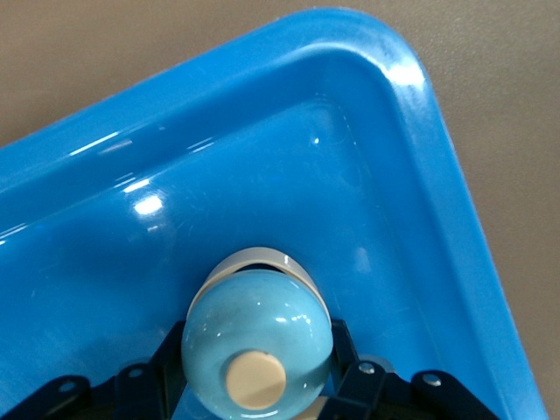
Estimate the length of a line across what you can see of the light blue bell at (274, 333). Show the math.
Real size ≈ 5.4 cm
Opposite edges: (183, 333), (332, 333)
Apparent size = 332 - 183 = 149 px
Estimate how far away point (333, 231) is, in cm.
15.0
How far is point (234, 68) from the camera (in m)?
0.109
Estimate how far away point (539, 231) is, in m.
0.150
